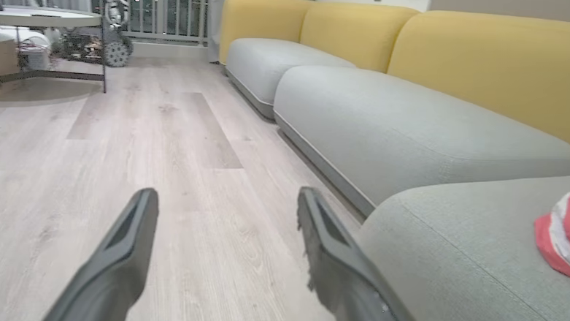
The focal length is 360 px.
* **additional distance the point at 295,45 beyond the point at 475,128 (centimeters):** 139
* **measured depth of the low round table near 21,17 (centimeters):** 161
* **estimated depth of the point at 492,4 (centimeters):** 178
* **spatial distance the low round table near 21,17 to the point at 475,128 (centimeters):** 204
